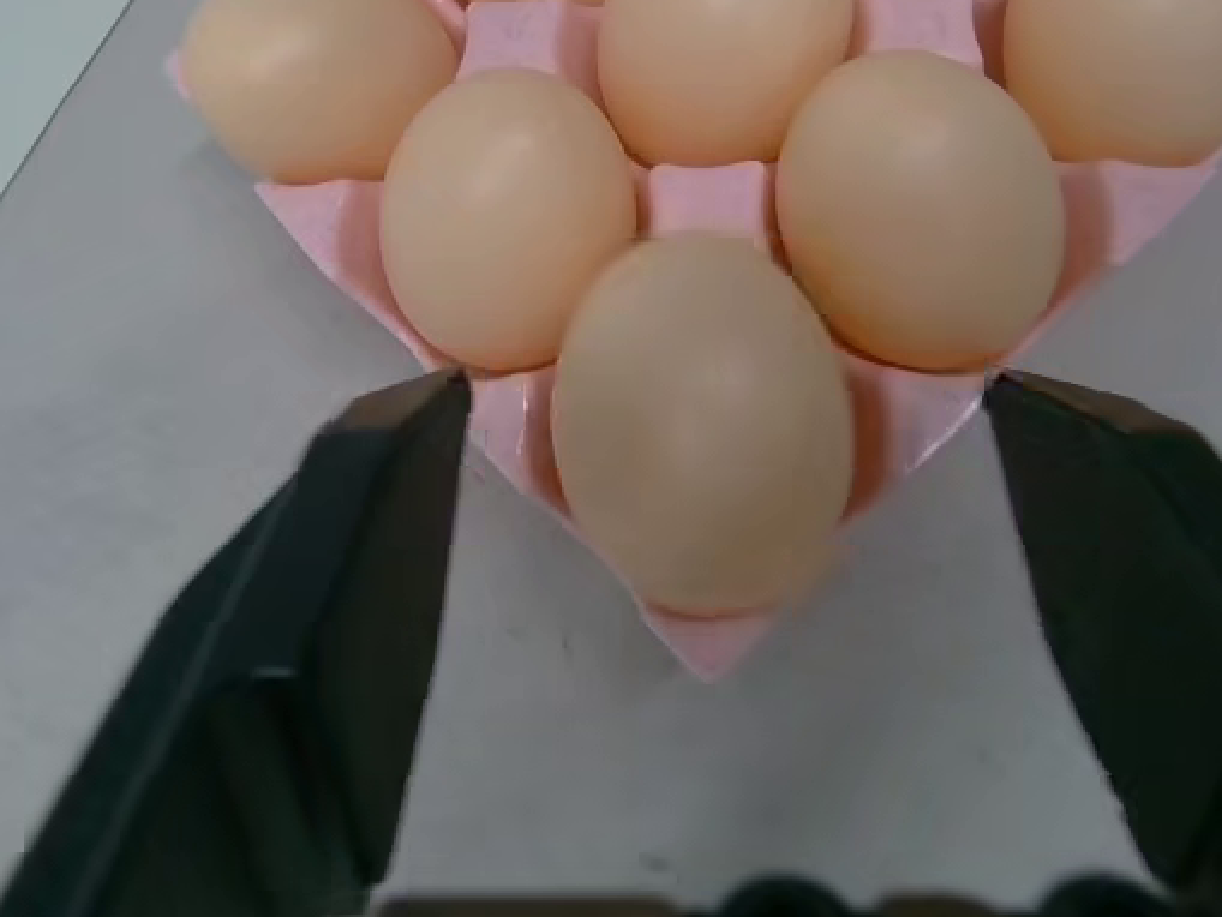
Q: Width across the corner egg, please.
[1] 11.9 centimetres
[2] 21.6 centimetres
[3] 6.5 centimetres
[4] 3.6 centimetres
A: 4
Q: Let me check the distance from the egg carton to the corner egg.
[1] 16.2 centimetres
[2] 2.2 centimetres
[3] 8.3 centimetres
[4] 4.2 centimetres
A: 4
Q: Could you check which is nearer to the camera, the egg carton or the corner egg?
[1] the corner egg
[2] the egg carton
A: 1
